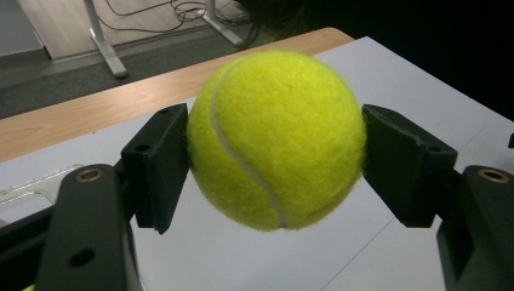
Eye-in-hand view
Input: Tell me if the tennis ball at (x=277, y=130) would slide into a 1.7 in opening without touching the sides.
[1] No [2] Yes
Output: [1] No
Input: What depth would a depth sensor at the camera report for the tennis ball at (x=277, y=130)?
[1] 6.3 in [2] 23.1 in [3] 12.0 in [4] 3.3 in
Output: [4] 3.3 in
